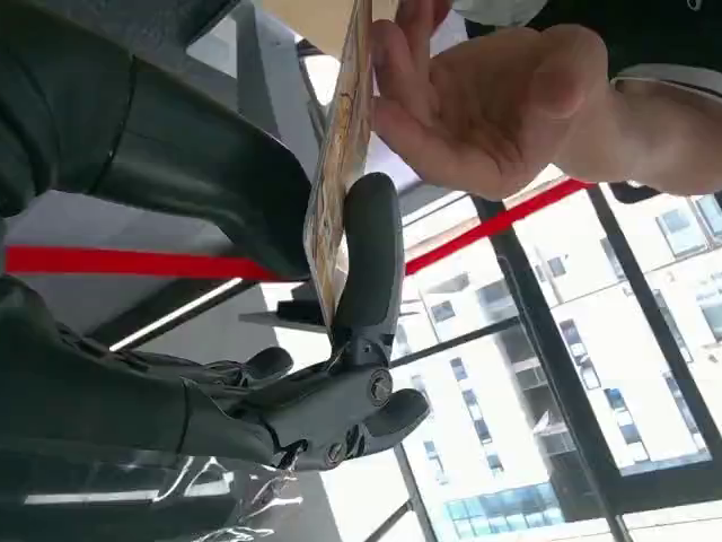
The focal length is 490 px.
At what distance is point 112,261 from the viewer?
0.909 metres

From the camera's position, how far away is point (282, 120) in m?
1.437

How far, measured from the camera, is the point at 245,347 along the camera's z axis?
11.689 ft

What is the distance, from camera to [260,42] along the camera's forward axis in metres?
1.467

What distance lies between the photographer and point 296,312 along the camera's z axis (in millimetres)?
1242

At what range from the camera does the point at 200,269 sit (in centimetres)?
106.5
